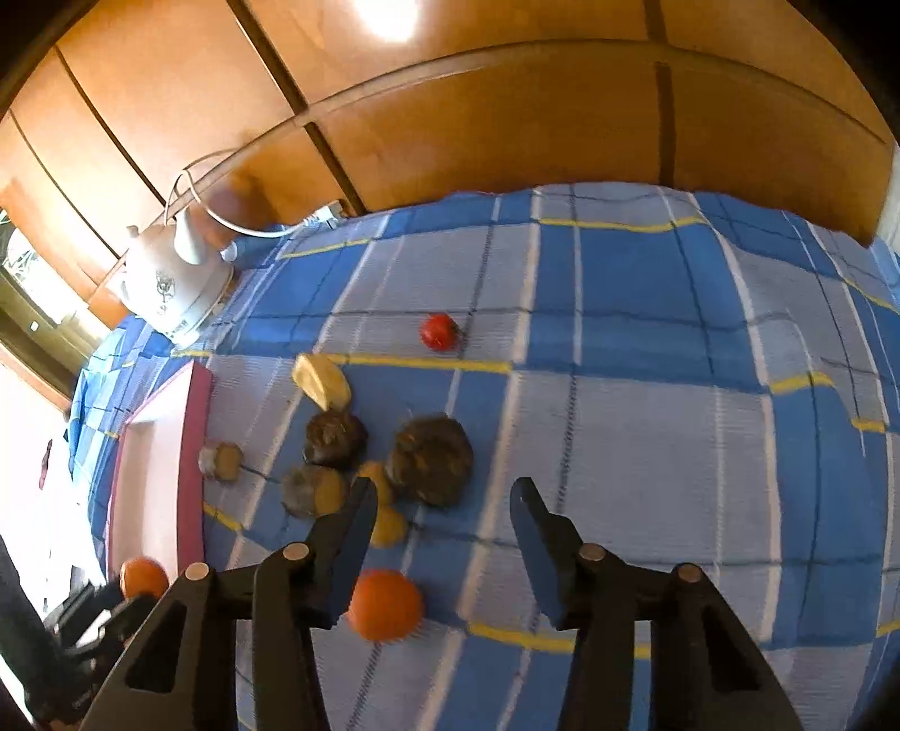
Say someone nudges the pink tray located at [163, 452] straight toward the middle of the picture. Would it slide left or right? Right.
If the camera focused exactly on the white ceramic kettle located at [173, 280], would the small orange located at [386, 610] be blurred because it lies behind the focus or in front of the focus? In front of the focus.
After img = np.fliplr(img), which side of the small red tomato located at [439, 331] is the white ceramic kettle located at [173, 280] on, right or left? Right.
A person faces the camera. To push the white ceramic kettle located at [173, 280] toward the small red tomato located at [439, 331], which way should they slide it, their right or left? Left.
Of the small orange located at [386, 610] and the small red tomato located at [439, 331], is the small red tomato located at [439, 331] the one that isn't nearer the camera? Yes.
Measuring in pixels up from the bottom edge of the photo, is the small orange located at [386, 610] at a lesser height than the white ceramic kettle located at [173, 280]? Yes.
